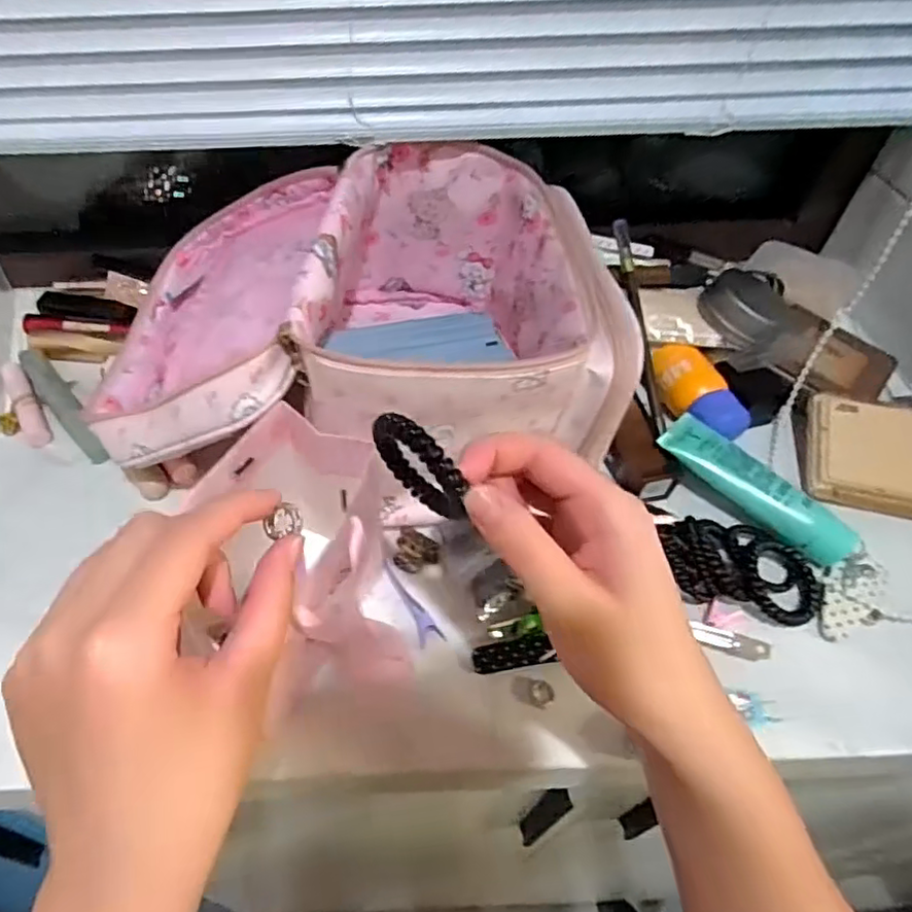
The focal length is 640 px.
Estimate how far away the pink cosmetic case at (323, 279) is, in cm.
43.7
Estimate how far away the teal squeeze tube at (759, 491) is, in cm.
39.9
